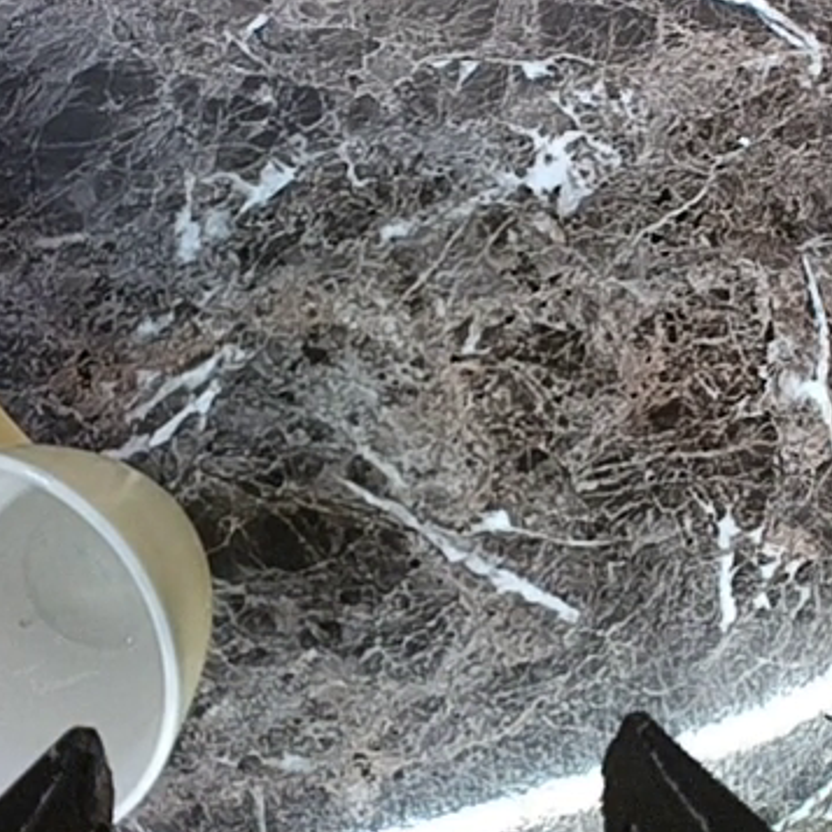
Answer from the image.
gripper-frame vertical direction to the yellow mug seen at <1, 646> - down
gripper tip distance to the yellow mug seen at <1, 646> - 15 cm
